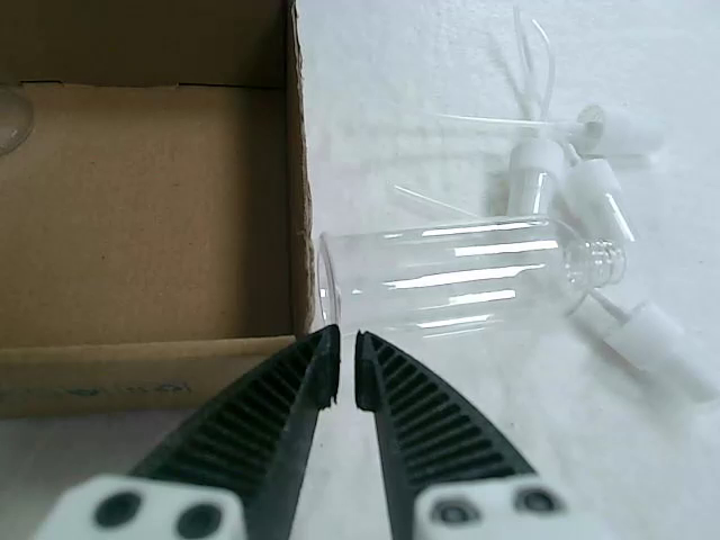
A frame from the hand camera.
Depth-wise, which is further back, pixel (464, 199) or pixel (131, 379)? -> Pixel (464, 199).
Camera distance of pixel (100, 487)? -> Roughly 7.5 cm.
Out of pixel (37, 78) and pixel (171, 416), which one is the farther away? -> Pixel (37, 78).
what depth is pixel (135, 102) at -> Roughly 22.6 cm.
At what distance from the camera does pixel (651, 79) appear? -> Roughly 28.8 cm.
